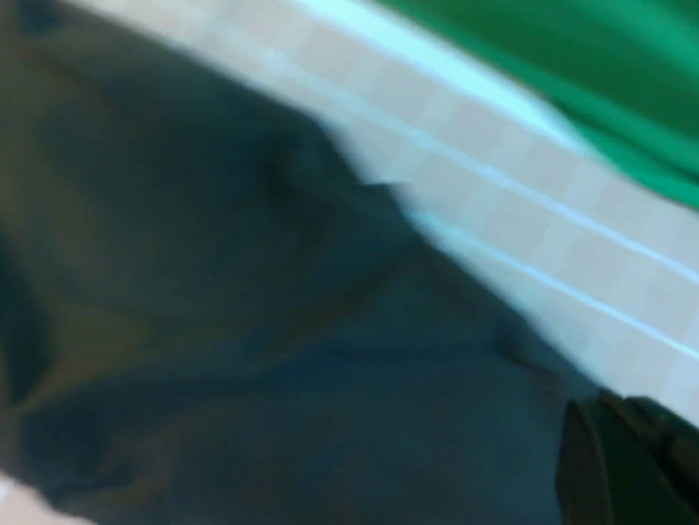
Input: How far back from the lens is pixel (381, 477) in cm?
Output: Its depth is about 32.6 centimeters.
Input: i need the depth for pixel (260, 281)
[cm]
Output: That's 34.6 centimeters.
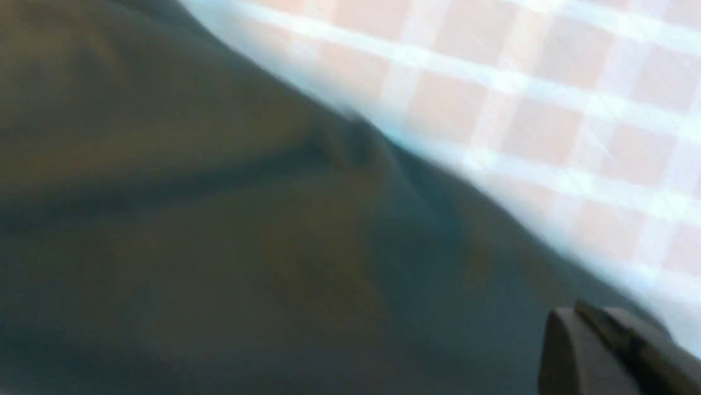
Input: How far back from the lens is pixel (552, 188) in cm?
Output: Its depth is about 26.7 centimeters.
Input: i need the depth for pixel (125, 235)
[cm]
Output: That's 25.2 centimeters.
